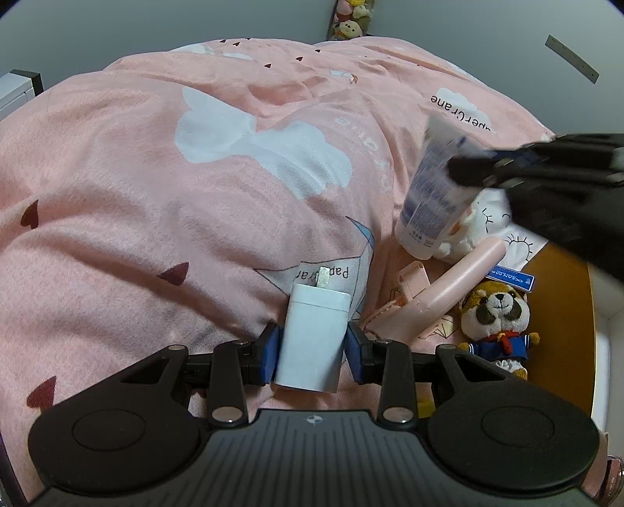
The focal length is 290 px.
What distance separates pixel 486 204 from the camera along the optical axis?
14.25 inches

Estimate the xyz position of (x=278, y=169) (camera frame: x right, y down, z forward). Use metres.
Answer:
(-0.021, -0.055, 0.171)

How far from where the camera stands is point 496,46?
50.10 inches

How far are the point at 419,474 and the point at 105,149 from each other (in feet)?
0.544

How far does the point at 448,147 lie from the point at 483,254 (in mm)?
137

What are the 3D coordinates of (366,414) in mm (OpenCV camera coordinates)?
(13, 37, 61)

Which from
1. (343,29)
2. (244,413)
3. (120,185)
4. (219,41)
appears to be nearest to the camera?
(244,413)

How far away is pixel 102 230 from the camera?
0.087 metres

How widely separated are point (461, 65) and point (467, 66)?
0.144 ft

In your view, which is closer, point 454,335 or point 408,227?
point 408,227

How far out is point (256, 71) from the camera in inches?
11.37

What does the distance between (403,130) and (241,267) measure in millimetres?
278

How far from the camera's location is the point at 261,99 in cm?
28.8

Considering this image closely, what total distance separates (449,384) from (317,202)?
0.138 meters

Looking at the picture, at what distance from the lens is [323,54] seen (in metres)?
0.480

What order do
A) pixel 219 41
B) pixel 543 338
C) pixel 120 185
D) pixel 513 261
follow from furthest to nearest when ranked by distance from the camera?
pixel 219 41
pixel 513 261
pixel 543 338
pixel 120 185

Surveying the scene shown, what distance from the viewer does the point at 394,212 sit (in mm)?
294

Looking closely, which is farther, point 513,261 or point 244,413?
point 513,261

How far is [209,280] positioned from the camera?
111mm

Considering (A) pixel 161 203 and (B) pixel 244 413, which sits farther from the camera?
(A) pixel 161 203

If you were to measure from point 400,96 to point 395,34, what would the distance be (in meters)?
1.836

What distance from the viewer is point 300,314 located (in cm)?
14.4

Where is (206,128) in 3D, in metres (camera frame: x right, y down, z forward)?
(-0.075, -0.092, 0.182)
